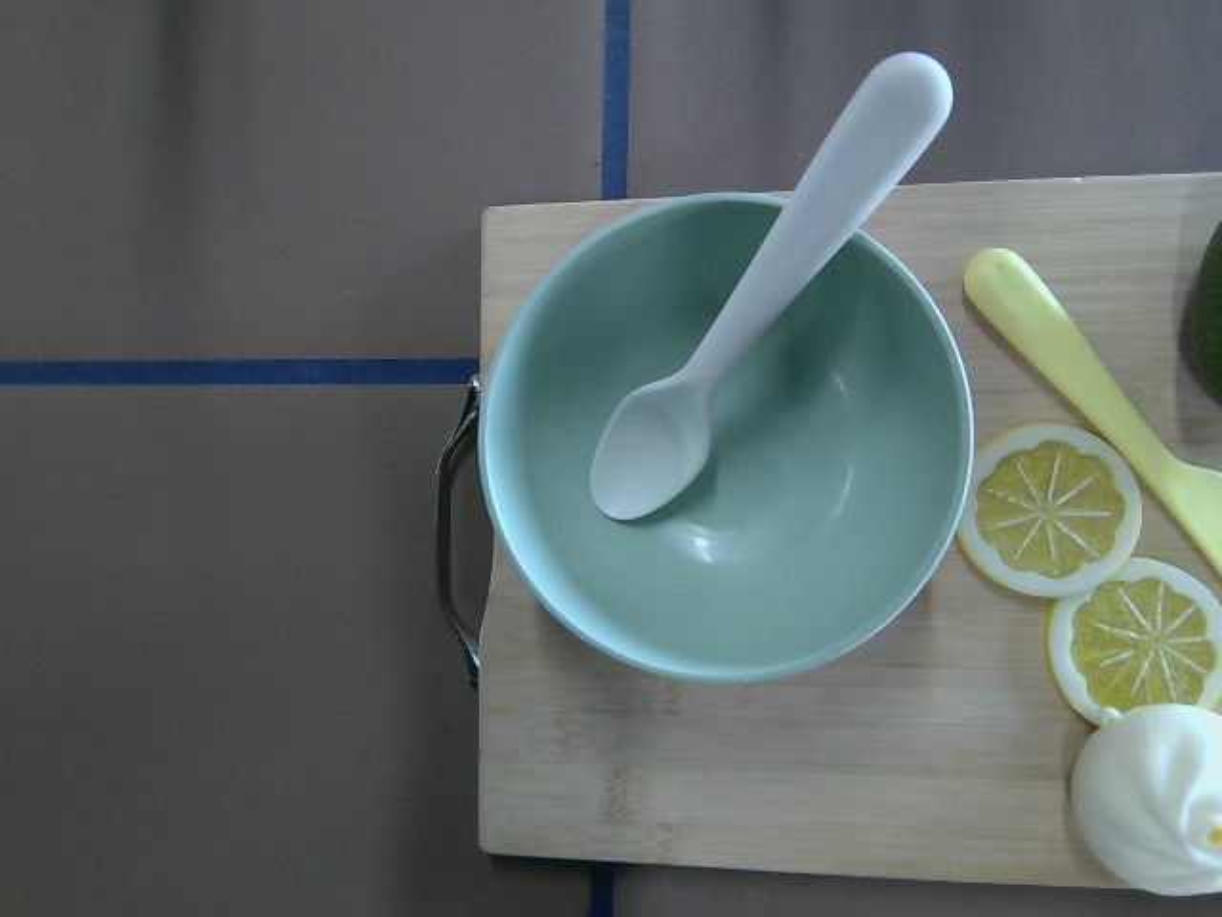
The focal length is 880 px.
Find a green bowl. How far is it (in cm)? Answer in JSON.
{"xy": [728, 438], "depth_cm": 29.7}
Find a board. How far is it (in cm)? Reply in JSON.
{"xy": [762, 782], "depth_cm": 31.3}
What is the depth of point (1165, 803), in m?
0.266
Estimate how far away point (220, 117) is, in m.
0.364
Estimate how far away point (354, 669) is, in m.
0.348
